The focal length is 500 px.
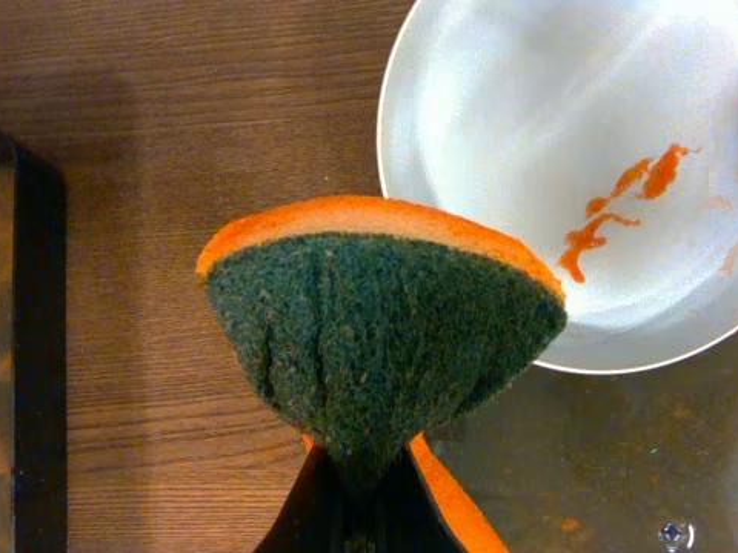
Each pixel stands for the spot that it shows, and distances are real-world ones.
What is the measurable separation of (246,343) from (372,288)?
2.1 centimetres

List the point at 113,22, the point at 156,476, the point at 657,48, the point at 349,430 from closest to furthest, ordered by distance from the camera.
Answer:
the point at 349,430
the point at 657,48
the point at 156,476
the point at 113,22

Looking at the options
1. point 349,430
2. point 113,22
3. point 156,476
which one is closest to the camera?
point 349,430

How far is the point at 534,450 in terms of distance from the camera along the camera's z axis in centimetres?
22.3

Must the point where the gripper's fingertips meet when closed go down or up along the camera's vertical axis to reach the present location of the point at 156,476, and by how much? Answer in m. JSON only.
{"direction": "down", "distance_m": 0.063}

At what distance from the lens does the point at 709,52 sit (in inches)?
8.29

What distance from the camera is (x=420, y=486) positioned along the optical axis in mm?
70

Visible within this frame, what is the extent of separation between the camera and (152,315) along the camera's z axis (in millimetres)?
246

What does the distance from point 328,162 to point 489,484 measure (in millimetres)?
169

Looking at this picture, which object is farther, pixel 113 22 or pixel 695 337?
pixel 113 22

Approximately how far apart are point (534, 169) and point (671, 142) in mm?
60

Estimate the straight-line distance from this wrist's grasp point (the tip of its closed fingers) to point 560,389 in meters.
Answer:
0.158

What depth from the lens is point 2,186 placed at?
0.838 feet

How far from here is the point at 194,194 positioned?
25.0cm

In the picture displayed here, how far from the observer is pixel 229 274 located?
7.1 centimetres

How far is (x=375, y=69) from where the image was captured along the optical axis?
248 mm

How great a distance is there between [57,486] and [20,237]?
0.117 metres

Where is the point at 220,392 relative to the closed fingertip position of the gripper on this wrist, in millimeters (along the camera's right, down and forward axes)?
(-70, 22, 145)

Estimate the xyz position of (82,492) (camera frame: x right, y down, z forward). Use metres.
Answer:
(-0.140, 0.106, 0.241)

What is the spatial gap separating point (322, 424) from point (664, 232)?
20.1cm

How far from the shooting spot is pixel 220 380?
241 mm

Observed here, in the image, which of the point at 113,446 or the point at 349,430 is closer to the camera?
the point at 349,430

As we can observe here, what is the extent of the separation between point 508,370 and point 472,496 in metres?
0.171

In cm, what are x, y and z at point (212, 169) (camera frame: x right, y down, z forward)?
(-7.9, -5.4, 25.0)

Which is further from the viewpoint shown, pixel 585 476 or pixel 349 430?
pixel 585 476

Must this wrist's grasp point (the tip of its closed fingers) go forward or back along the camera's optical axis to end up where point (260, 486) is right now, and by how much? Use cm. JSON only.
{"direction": "forward", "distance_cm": 13.9}

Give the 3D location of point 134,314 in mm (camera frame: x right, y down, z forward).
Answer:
(-117, 19, 247)
